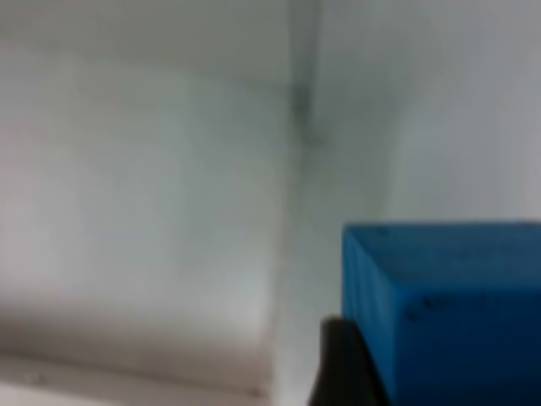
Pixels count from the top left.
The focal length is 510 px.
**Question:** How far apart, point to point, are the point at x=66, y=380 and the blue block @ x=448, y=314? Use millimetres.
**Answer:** 281mm.

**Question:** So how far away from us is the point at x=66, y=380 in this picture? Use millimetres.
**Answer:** 309mm.

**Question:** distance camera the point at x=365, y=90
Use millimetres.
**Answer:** 321mm.

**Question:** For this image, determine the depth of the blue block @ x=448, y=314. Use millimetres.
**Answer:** 85mm.

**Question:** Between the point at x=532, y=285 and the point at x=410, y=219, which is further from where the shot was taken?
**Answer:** The point at x=410, y=219.

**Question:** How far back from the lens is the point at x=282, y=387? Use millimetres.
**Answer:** 305mm.

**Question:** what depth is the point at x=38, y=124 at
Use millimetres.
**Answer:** 325mm.

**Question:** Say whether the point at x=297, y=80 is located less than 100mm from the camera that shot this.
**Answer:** No.

